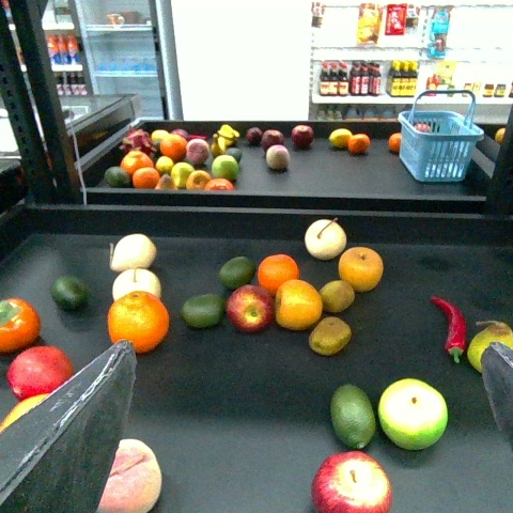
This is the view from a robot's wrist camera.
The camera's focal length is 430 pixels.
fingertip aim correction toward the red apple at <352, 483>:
right by 7.3 centimetres, down by 33.5 centimetres
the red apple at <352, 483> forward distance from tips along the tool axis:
18.0 centimetres
